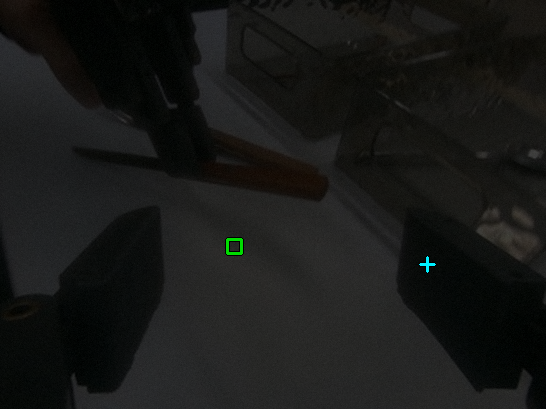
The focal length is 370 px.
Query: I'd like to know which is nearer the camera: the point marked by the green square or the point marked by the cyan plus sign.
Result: the point marked by the cyan plus sign
